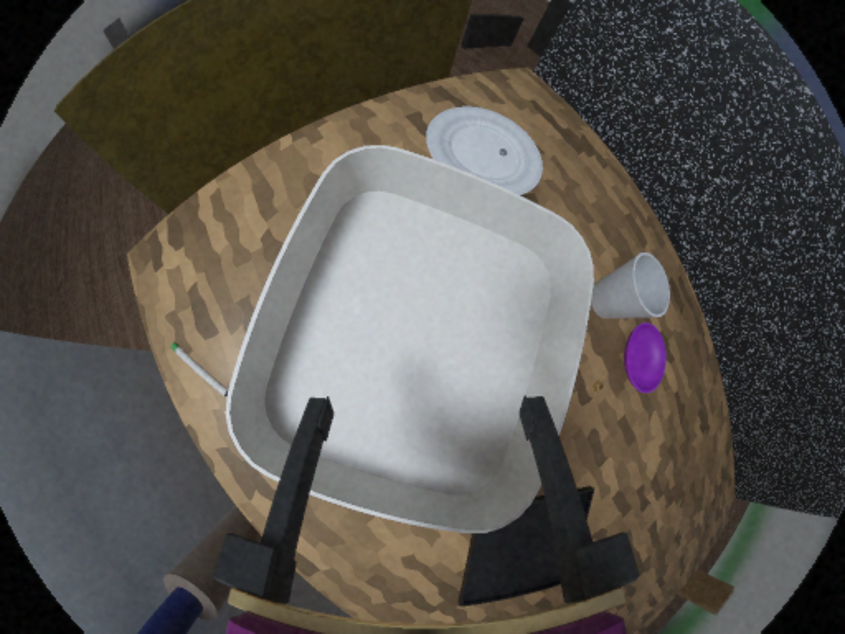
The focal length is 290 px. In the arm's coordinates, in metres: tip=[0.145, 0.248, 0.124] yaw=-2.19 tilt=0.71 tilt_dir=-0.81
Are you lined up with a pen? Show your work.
Pen: pixel (198, 369)
Going straight down, the gripper lands at: (403, 384)
Gap right in the image: about -0.211 m
Gap up in the image: about 0.005 m
Image right, in the arm's axes = (cos(yaw), sin(yaw)) = (cos(-2.19), sin(-2.19)) = (-0.580, -0.814)
Image up, in the arm's axes = (-sin(yaw), cos(yaw)) = (0.814, -0.580)
Move = gap right * image right + gap up * image up = -0.211 * (-0.580, -0.814) + 0.005 * (0.814, -0.580) = (0.126, 0.169) m
New position = tip + move = (0.145, 0.248) + (0.126, 0.169) = (0.271, 0.417) m
Distance to move = sqrt(0.126^2 + 0.169^2) = 0.211 m
Lined up (within 0.02 m)? 0.211 >= 0.02, so no
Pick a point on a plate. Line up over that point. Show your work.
Plate: pixel (482, 144)
Going straight down, the gripper lands at: (403, 384)
Gap right in the image: about 0.096 m
Gap up in the image: about 0.289 m
Image right, in the arm's axes = (cos(yaw), sin(yaw)) = (cos(-2.19), sin(-2.19)) = (-0.580, -0.814)
Image up, in the arm's axes = (-sin(yaw), cos(yaw)) = (0.814, -0.580)
Move = gap right * image right + gap up * image up = 0.096 * (-0.580, -0.814) + 0.289 * (0.814, -0.580) = (0.180, -0.246) m
New position = tip + move = (0.145, 0.248) + (0.180, -0.246) = (0.325, 0.002) m
Distance to move = sqrt(0.180^2 + (-0.246)^2) = 0.305 m
Lined up before the move (within 0.02 m)? 0.305 >= 0.02, so no
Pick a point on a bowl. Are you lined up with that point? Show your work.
Bowl: pixel (644, 357)
Going straight down, the gripper lands at: (403, 384)
Gap right in the image: about 0.323 m
Gap up in the image: about 0.013 m
Image right, in the arm's axes = (cos(yaw), sin(yaw)) = (cos(-2.19), sin(-2.19)) = (-0.580, -0.814)
Image up, in the arm's axes = (-sin(yaw), cos(yaw)) = (0.814, -0.580)
Move = gap right * image right + gap up * image up = 0.323 * (-0.580, -0.814) + 0.013 * (0.814, -0.580) = (-0.177, -0.270) m
New position = tip + move = (0.145, 0.248) + (-0.177, -0.270) = (-0.032, -0.022) m
Distance to move = sqrt((-0.177)^2 + (-0.270)^2) = 0.323 m
Lined up (within 0.02 m)? 0.323 >= 0.02, so no
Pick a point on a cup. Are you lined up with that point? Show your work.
Cup: pixel (624, 294)
Going straight down, the gripper lands at: (403, 384)
Gap right in the image: about 0.219 m
Gap up in the image: about 0.081 m
Image right, in the arm's axes = (cos(yaw), sin(yaw)) = (cos(-2.19), sin(-2.19)) = (-0.580, -0.814)
Image up, in the arm's axes = (-sin(yaw), cos(yaw)) = (0.814, -0.580)
Move = gap right * image right + gap up * image up = 0.219 * (-0.580, -0.814) + 0.081 * (0.814, -0.580) = (-0.061, -0.225) m
New position = tip + move = (0.145, 0.248) + (-0.061, -0.225) = (0.084, 0.023) m
Distance to move = sqrt((-0.061)^2 + (-0.225)^2) = 0.233 m
Lined up (within 0.02 m)? 0.233 >= 0.02, so no
